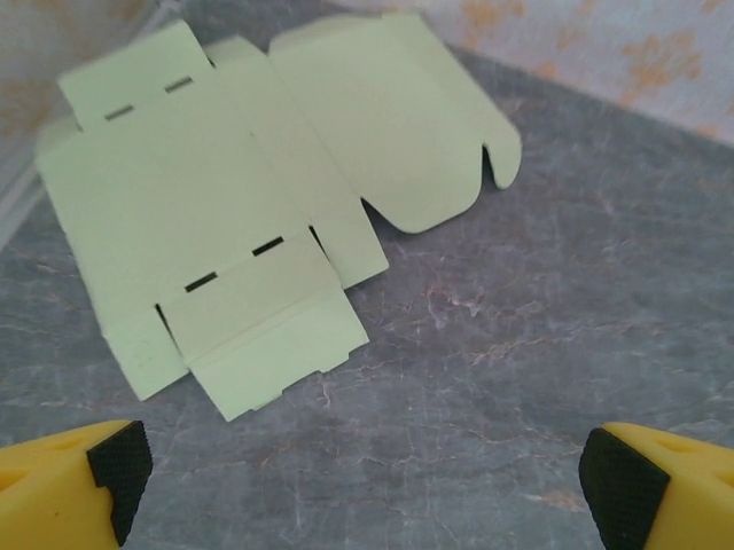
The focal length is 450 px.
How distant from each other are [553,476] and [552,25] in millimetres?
325

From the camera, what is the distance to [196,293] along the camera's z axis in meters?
0.267

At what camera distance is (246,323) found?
0.852ft

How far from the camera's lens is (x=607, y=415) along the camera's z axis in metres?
0.283

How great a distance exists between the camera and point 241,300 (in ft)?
0.867

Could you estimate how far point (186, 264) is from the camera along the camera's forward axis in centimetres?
27.3

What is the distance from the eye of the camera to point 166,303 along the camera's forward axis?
266 millimetres

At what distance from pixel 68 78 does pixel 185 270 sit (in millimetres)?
175

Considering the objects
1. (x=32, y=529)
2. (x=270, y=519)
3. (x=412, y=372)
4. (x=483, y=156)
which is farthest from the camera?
(x=483, y=156)

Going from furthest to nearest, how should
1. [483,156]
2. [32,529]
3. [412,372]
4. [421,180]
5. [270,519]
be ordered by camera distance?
[483,156] > [421,180] > [412,372] > [270,519] > [32,529]

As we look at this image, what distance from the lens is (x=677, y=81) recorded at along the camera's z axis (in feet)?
1.138

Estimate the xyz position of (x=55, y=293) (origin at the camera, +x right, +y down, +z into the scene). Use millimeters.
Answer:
(-191, 11, 280)

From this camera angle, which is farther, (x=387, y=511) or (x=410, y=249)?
(x=410, y=249)

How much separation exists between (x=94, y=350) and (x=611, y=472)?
11.01 inches

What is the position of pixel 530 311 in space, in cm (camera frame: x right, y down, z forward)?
(11.3, 2.4, 30.2)

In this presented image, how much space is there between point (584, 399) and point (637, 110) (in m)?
0.249

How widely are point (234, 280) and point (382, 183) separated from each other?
4.52 inches

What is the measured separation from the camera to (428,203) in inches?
12.17

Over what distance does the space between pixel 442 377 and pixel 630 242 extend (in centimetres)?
17.6

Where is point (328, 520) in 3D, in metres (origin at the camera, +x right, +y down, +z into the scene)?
(-0.018, 0.136, 0.250)

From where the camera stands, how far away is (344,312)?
0.871 feet

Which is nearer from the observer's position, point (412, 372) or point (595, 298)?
point (412, 372)

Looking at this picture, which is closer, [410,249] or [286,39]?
[410,249]
